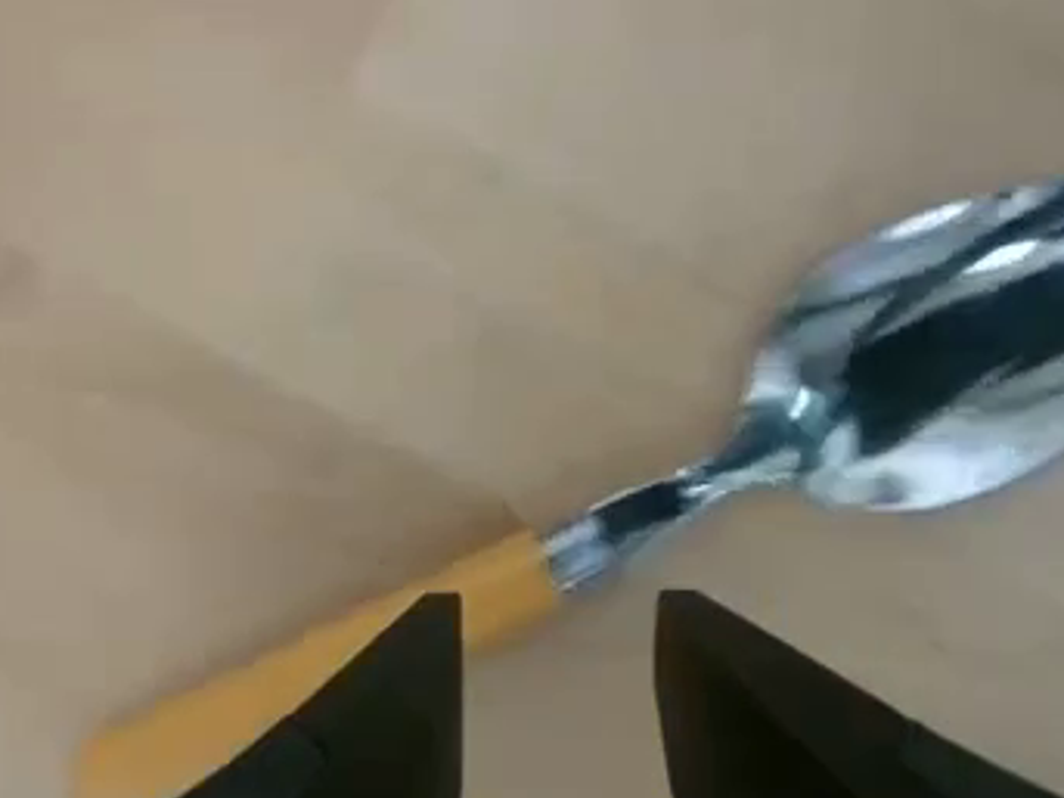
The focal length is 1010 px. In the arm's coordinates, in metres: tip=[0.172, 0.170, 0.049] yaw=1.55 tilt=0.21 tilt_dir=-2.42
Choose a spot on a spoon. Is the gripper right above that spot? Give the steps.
Spoon: at (919, 408)
Going straight down, the gripper lands at: (569, 524)
Gap right in the picture ≈ 0.049 m
Gap up in the picture ≈ 0.019 m
Picture right, in the arm's axes = (cos(yaw), sin(yaw)) = (cos(1.55), sin(1.55)) = (0.021, 1.000)
Picture up, in the arm's axes = (-sin(yaw), cos(yaw)) = (-1.000, 0.021)
Move = gap right * picture right + gap up * picture up = 0.049 * (0.021, 1.000) + 0.019 * (-1.000, 0.021) = (-0.018, 0.049) m
Goal = tip + move = (0.172, 0.170) + (-0.018, 0.049) = (0.154, 0.219) m
Distance to move = sqrt((-0.018)^2 + 0.049^2) = 0.052 m
Lined up (within 0.02 m)? 0.052 >= 0.02, so no
